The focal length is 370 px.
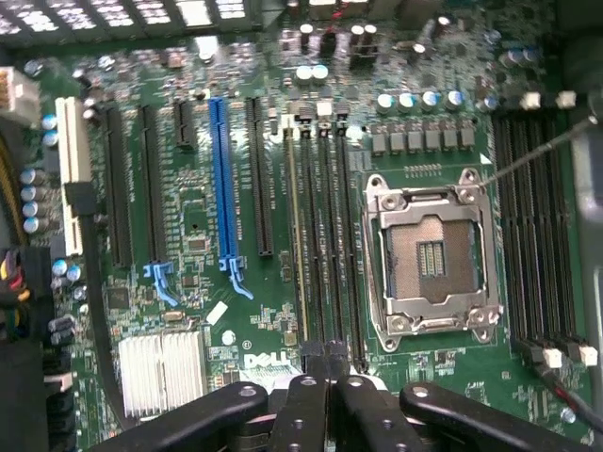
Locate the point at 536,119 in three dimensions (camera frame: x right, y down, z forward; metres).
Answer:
(0.139, -0.066, 0.216)

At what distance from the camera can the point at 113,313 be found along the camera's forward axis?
213 mm

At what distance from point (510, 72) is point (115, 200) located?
244 millimetres

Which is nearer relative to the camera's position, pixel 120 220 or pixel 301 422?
pixel 301 422

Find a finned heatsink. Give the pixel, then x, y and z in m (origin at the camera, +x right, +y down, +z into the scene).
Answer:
(161, 372), at (-0.077, 0.079, 0.204)

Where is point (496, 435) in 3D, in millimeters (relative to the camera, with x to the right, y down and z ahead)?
(44, 46, 83)

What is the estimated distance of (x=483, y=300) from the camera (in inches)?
8.37

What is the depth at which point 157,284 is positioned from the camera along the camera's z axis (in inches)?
7.79

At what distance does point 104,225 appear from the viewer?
209mm

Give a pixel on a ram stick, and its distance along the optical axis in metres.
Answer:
(297, 236), 0.213 metres

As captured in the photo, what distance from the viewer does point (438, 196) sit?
214 millimetres

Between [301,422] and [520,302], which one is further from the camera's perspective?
[520,302]

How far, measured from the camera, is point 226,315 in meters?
0.214

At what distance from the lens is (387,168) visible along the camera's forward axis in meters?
0.218

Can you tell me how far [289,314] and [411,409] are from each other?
0.408 feet

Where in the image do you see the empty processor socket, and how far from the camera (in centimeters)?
(432, 257), 21.6 centimeters

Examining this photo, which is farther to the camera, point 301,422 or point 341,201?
point 341,201

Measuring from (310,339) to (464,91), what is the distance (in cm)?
17.2

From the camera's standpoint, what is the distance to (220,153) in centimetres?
20.8

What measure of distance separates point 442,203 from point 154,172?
16.7 centimetres
